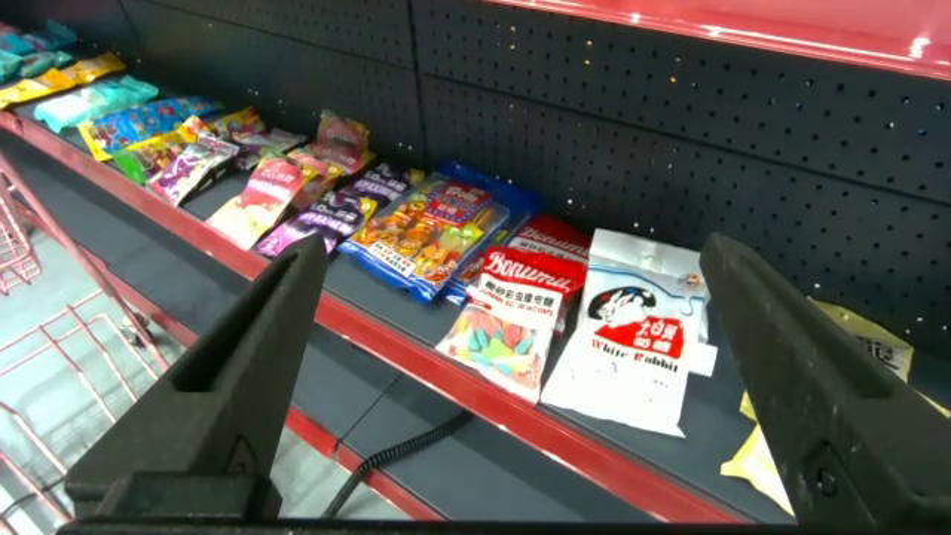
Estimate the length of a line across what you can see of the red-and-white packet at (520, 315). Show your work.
Physical span ≈ 11.2 cm
Endpoints: (468, 290), (552, 330)
Span in the image = √((552 − 468)² + (330 − 290)²) = 93 px
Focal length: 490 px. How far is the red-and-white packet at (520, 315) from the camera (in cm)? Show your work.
Distance from the camera = focal length × physical span / span in the image = 490 × 11.2 / 93 = 59.0 cm
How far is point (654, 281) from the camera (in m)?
0.552
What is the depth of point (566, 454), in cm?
49.8
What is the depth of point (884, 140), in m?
0.458
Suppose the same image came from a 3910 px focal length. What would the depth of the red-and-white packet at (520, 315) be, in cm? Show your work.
Distance from the camera = focal length × physical span / span in the image = 3910 × 11.2 / 93 = 470.9 cm
